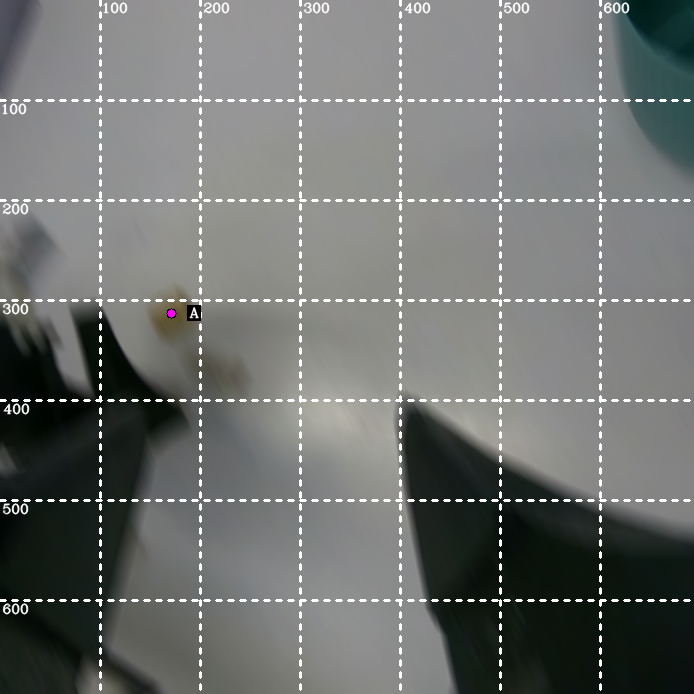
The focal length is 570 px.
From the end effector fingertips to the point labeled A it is 323 millimetres.
